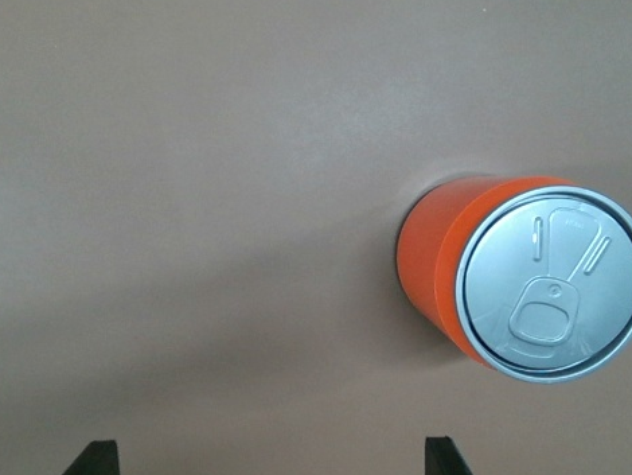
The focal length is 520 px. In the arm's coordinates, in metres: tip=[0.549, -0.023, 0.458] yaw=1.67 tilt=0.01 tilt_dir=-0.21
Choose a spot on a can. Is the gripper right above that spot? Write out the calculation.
Can: pixel (529, 268)
Spot straight below the gripper: (296, 256)
Gap right in the image ≈ 0.194 m
Gap up in the image ≈ 0.013 m, ignoring height (the point only appears below the landing spot because of the viewpoint)
Image right, in the arm's axes = (cos(yaw), sin(yaw)) = (cos(1.67), sin(1.67)) = (-0.099, 0.995)
Image up, in the arm's axes = (-sin(yaw), cos(yaw)) = (-0.995, -0.099)
Move = gap right × image right + gap up × image up = 0.194 × (-0.099, 0.995) + 0.013 × (-0.995, -0.099) = (-0.032, 0.192) m
New position = tip + move = (0.549, -0.023) + (-0.032, 0.192) = (0.517, 0.169) m
Length of the move = √((-0.032)² + 0.192²) = 0.195 m
Lined up (within 0.02 m)? 0.195 ≥ 0.02, so no
